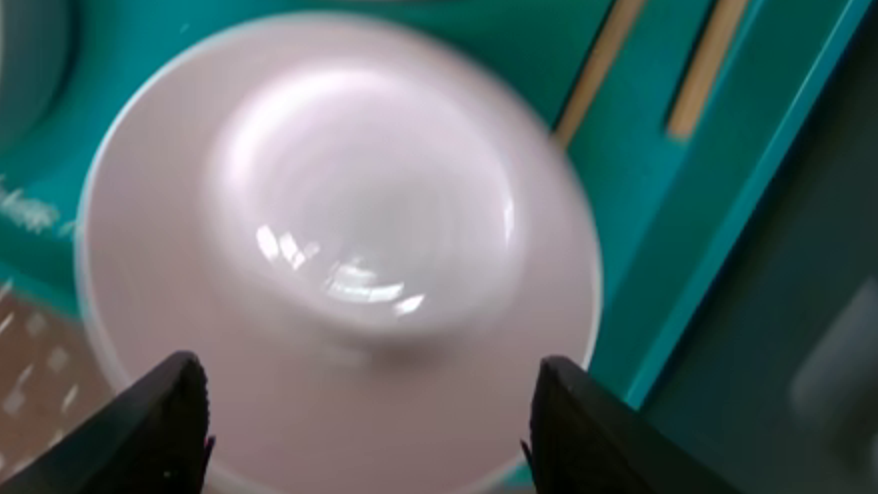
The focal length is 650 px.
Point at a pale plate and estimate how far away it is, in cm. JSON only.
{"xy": [361, 427], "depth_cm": 16.9}
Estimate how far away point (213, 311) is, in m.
0.183
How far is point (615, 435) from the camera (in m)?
0.069
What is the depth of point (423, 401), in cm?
17.0
